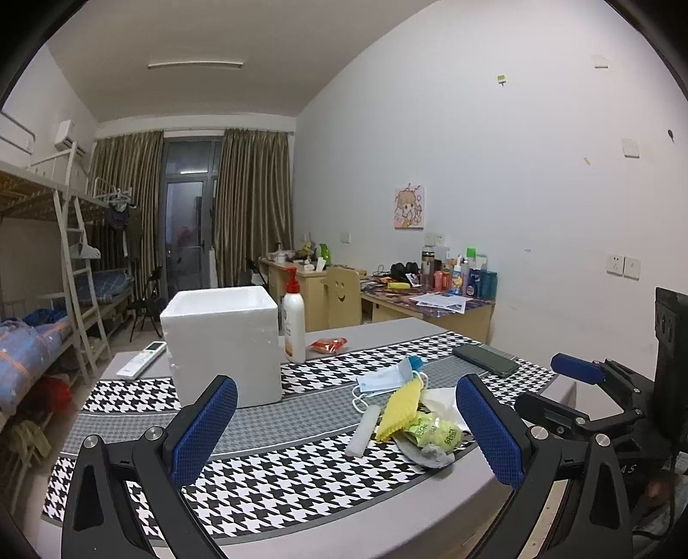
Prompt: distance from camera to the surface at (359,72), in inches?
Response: 79.4 in.

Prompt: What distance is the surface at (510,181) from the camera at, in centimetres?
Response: 106.9 cm.

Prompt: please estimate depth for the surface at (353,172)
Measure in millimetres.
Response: 2330 mm.

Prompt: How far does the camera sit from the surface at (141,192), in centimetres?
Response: 267.0 cm.

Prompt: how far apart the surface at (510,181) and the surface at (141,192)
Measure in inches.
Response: 163.5 in.

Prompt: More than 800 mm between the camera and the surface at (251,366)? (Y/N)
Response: N.

